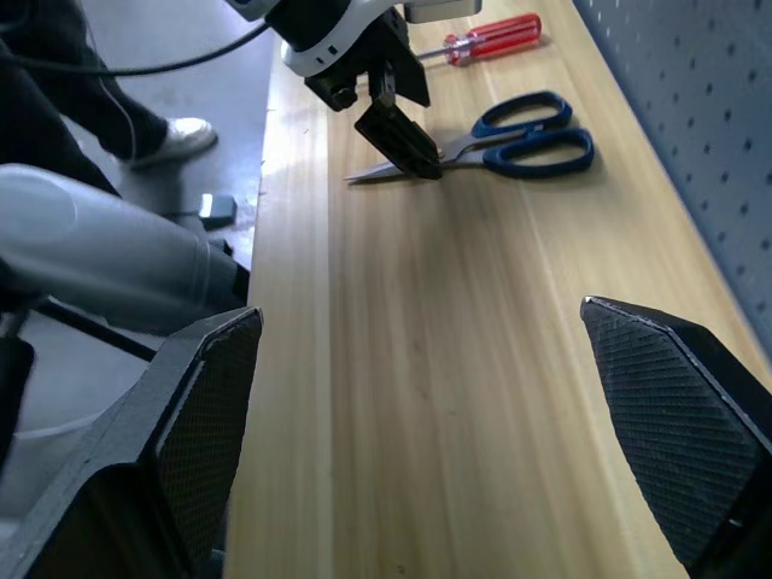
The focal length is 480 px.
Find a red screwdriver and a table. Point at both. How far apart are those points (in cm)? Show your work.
Red screwdriver: at (489, 37), depth ≈ 40.5 cm
Table: at (481, 363), depth ≈ 26.3 cm
Offset in the image plane ≈ 25.9 cm
Depth offset = 40.5 − 26.3 = 14.2 cm
Straight-line distance = √(offset in the image plane² + depth offset²) = √(25.9² + 14.2²) = 29.5 cm
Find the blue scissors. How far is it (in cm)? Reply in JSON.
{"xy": [514, 136], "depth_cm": 35.0}
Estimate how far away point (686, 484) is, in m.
0.07
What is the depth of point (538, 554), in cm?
21.4
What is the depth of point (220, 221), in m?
1.24
